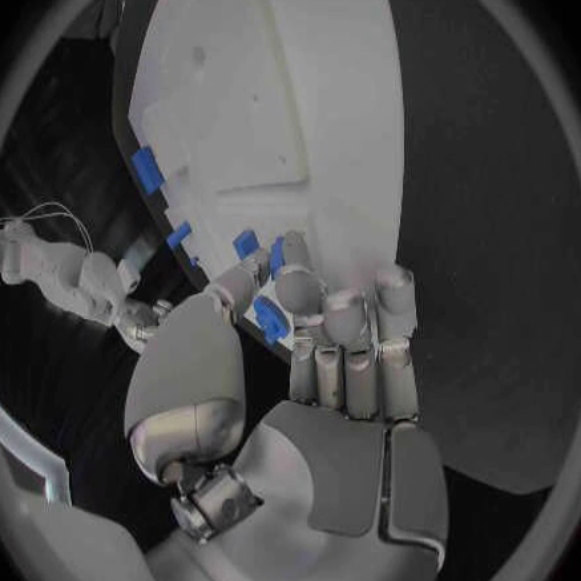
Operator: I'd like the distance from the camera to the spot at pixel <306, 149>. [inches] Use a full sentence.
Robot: Relative to the camera, the spot at pixel <306, 149> sits at a depth of 3.6 in.
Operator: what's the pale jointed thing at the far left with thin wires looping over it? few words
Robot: a robot arm
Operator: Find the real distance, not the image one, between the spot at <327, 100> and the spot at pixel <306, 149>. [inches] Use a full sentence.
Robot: The 3D distance between the spot at <327, 100> and the spot at pixel <306, 149> comes to 1.0 in.
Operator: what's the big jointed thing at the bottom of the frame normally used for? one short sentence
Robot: It's used to grasp and handle objects.
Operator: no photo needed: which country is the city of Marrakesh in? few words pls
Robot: Morocco
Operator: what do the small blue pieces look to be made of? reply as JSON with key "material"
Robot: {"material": "plastic"}
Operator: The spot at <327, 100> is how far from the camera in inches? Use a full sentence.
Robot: The camera is separated from the spot at <327, 100> by 2.7 in.
